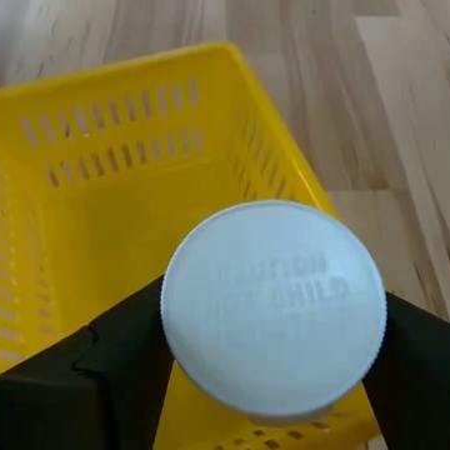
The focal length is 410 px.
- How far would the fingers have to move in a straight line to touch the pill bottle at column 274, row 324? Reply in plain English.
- Straight-line range from the fingertips to the pill bottle at column 274, row 324: 3 centimeters.
